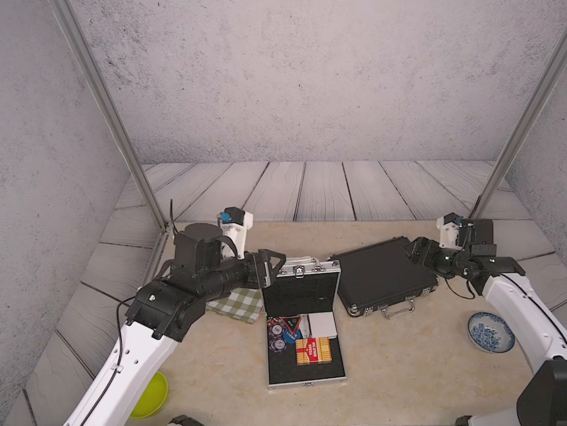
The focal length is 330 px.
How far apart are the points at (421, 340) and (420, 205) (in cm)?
52.0
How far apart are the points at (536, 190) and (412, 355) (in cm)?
59.2
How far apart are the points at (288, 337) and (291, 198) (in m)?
0.505
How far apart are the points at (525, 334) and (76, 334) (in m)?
0.939
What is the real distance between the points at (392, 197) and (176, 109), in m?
0.766
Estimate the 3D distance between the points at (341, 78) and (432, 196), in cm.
55.6
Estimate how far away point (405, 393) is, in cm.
84.1
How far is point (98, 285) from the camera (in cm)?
86.5
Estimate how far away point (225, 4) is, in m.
0.756
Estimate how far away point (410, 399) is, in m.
0.833
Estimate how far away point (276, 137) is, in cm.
101.7
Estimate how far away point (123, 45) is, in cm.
81.5
